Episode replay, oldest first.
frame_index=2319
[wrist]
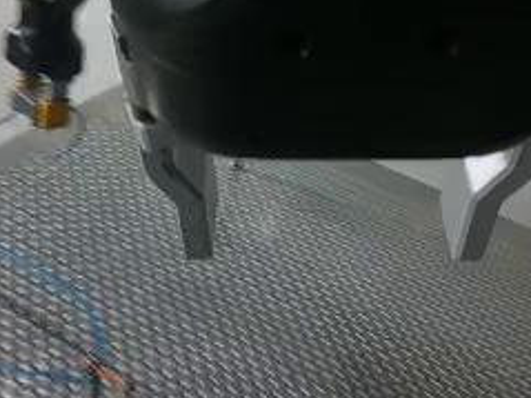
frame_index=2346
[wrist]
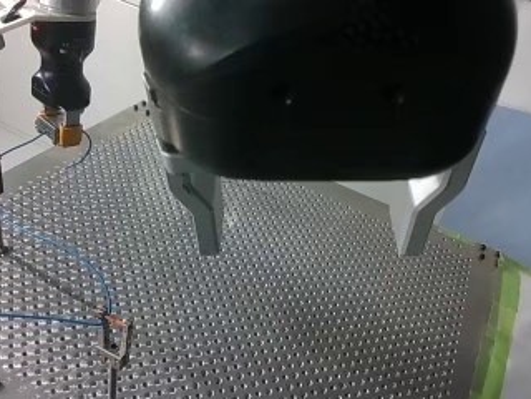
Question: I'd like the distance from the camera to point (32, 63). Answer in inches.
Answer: It's about 74.5 inches away.

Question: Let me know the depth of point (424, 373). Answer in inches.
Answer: Approximately 27.3 inches.

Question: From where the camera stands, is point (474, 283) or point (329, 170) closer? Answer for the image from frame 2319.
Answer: That would be point (474, 283).

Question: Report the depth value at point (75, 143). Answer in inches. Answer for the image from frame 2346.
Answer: About 27.9 inches from the camera.

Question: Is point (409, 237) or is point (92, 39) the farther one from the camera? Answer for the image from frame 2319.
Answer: Point (92, 39) is more distant.

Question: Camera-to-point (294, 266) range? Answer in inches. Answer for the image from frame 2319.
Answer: Somewhere near 31.5 inches.

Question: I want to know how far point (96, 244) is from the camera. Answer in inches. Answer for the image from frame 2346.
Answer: 29.9 inches from the camera.

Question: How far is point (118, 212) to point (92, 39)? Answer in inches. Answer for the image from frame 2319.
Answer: Somewhere around 41.4 inches.

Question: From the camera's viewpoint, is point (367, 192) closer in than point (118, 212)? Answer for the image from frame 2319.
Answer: no

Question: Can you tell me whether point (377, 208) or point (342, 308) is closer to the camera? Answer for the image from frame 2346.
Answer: Point (342, 308) is nearer the lens.

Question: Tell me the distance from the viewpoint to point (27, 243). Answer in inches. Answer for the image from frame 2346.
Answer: Approximately 28.8 inches.

